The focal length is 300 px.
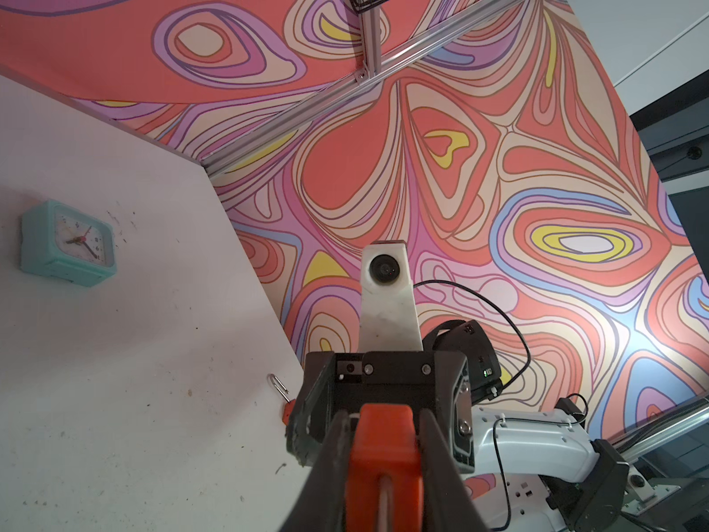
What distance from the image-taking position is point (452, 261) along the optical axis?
2.292 ft

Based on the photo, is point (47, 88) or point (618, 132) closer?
point (47, 88)

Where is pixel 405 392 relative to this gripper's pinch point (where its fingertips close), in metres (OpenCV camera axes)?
(0.027, 0.030, 0.104)

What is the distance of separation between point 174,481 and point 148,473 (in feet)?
0.098

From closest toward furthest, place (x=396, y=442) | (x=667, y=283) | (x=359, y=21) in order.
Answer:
(x=396, y=442)
(x=359, y=21)
(x=667, y=283)

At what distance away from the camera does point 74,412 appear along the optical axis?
270mm

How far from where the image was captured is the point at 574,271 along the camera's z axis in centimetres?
66.1

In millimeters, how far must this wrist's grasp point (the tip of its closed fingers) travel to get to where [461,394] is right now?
106

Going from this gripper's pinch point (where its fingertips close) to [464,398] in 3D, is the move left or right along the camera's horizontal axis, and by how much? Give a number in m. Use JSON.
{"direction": "right", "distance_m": 0.061}

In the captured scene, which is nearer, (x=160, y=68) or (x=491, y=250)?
(x=160, y=68)

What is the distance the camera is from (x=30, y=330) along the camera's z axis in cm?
26.9

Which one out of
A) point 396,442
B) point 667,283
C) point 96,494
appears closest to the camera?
point 396,442

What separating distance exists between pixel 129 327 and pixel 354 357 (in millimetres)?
279

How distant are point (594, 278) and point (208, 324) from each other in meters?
0.809

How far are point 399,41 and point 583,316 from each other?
0.738 m

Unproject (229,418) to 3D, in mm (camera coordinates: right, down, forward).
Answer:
(-167, 192, 421)

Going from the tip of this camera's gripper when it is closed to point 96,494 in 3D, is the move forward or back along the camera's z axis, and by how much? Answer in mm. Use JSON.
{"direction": "forward", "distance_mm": 162}

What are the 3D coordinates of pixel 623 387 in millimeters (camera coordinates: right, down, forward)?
(649, 274, 664)

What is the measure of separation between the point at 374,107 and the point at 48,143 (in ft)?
1.896

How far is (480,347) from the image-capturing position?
0.269m

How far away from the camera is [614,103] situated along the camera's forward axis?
646 millimetres

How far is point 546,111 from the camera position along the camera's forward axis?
0.664m

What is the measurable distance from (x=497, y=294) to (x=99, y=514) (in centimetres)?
70.5

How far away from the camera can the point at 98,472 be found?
0.265 m

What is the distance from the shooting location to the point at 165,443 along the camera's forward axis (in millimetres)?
327

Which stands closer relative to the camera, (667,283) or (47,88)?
(47,88)

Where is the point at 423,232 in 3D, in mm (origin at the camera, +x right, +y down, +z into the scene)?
(170, -77, 706)
